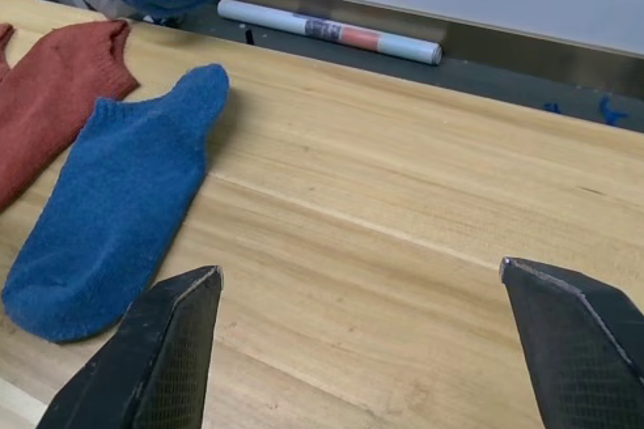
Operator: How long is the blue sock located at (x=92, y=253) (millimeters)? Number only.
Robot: 168
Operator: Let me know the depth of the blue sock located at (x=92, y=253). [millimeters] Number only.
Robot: 264
